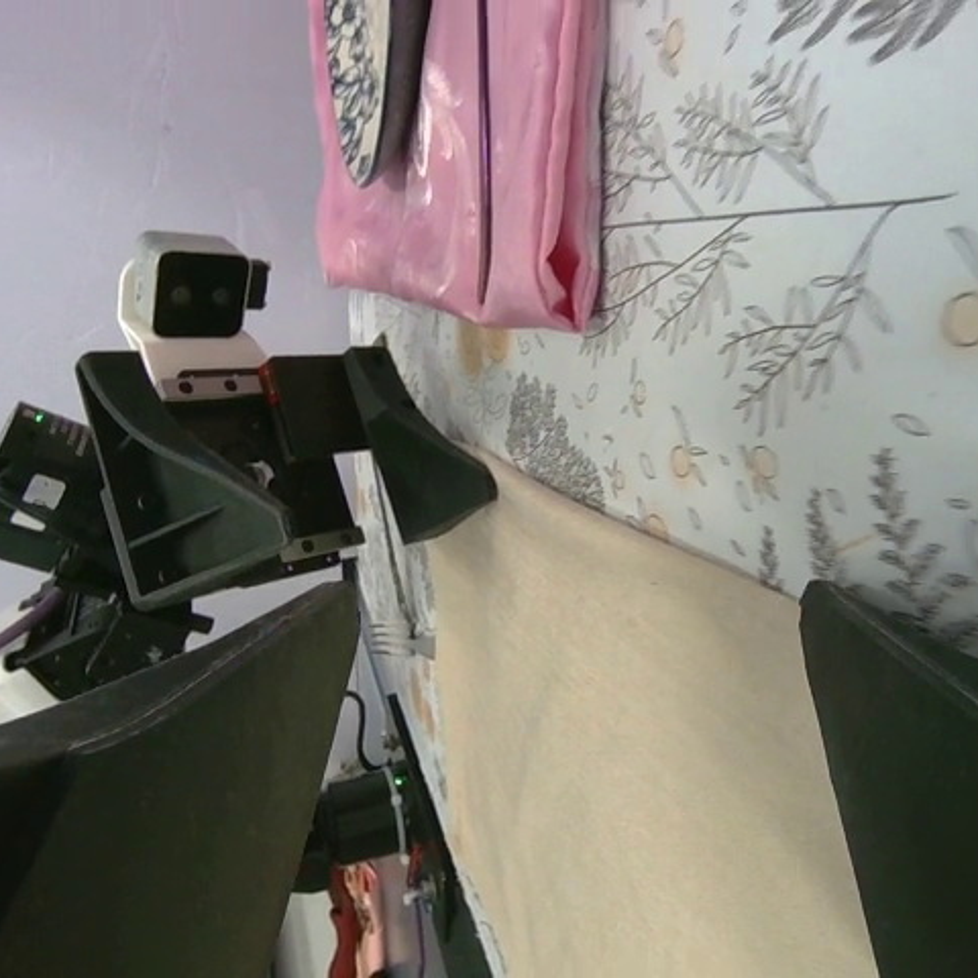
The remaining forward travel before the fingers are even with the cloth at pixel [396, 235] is 29 centimetres.
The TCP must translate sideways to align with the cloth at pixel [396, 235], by 10 centimetres left.
